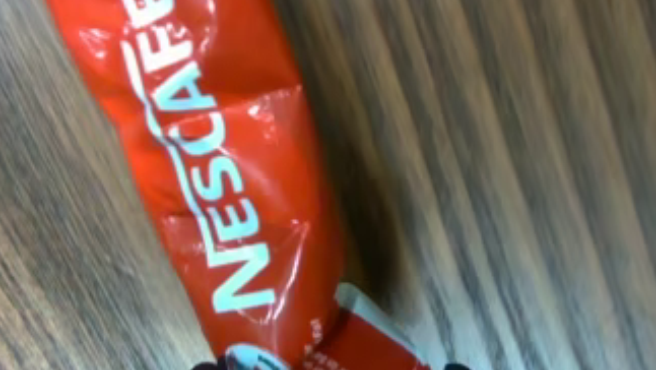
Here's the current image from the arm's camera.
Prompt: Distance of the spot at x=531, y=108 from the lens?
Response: 10.0 centimetres from the camera.

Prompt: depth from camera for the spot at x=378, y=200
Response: Roughly 10.3 centimetres from the viewpoint.

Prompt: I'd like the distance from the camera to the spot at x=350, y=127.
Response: That's 10.0 centimetres.

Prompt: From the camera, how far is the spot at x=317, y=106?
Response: The spot at x=317, y=106 sits about 9.9 centimetres away.

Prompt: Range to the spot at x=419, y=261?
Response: It's 10.7 centimetres away.

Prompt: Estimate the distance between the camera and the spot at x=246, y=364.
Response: Depth: 9.2 centimetres.

